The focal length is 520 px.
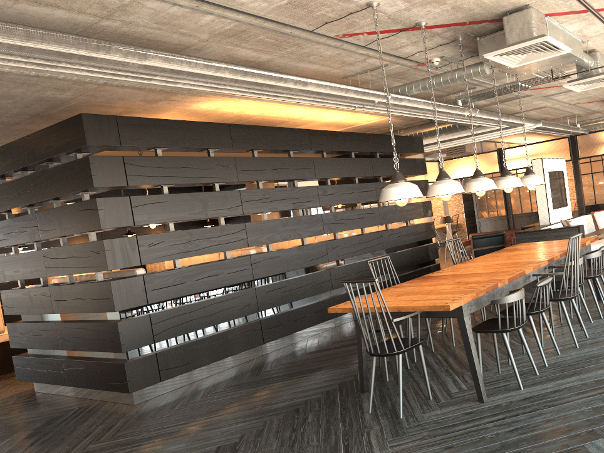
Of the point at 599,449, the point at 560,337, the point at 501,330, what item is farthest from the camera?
the point at 560,337

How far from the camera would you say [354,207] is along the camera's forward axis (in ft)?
34.1

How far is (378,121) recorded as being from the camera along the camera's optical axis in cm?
929

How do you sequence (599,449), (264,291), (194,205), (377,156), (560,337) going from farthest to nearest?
1. (377,156)
2. (264,291)
3. (194,205)
4. (560,337)
5. (599,449)

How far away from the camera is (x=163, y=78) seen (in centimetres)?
452

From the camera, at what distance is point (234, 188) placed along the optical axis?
41.8 feet

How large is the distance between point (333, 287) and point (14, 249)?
141 inches

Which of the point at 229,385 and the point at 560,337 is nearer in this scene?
the point at 560,337

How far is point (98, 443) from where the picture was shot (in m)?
4.75

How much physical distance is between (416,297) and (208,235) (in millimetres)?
2978

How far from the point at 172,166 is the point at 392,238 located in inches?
143

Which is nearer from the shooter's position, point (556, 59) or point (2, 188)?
point (556, 59)

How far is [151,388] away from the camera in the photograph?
18.9 ft

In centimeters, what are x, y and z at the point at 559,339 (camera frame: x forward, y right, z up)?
(460, 243, -112)

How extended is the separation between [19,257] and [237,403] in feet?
10.8

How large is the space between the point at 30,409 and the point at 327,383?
3199 mm

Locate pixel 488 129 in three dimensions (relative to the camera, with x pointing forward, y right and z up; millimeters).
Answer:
(8909, 3236, 1764)

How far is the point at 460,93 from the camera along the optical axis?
7526 mm

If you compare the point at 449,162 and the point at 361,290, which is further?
the point at 449,162

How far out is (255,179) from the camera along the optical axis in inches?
266

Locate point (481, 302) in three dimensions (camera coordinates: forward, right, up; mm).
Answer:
(3813, 1334, -587)

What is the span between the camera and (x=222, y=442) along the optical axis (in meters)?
4.11

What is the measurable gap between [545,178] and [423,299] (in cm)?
653
